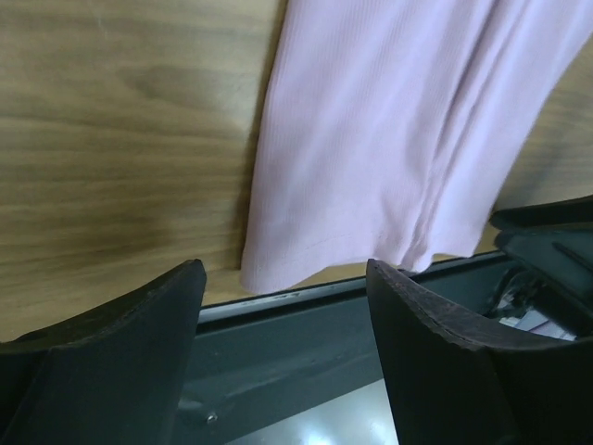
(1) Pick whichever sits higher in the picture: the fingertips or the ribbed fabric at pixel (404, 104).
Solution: The ribbed fabric at pixel (404, 104)
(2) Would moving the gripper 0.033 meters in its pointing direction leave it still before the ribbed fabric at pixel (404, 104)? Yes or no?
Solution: Yes
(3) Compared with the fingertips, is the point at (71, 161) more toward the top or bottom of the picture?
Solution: Top
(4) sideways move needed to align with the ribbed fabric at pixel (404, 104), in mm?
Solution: Right: 60 millimeters
